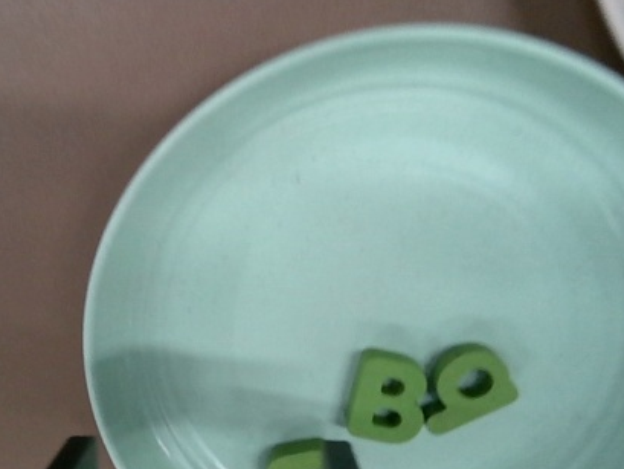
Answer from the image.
Input: Guess how far the spot at (603, 341) is from the lens.
Output: About 20.2 cm.
Input: Identify the one closer to the camera: the spot at (522, 355) or the spot at (157, 194).
Output: The spot at (157, 194).
Input: How far is it from the green plate at (394, 162) over to the spot at (302, 200)?
Output: About 3.1 cm.
Input: For this image, is the green plate at (394, 162) less than 10 cm away from the camera? Yes or no?
Output: No.
